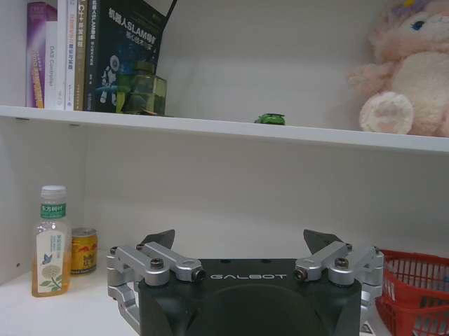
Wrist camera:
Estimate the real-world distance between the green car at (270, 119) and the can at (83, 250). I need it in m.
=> 0.478 m
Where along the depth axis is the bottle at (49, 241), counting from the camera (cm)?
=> 49.3 cm
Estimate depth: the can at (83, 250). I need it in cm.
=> 58.9 cm
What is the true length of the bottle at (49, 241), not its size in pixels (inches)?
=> 8.0 in
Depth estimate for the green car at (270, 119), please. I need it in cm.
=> 44.3 cm
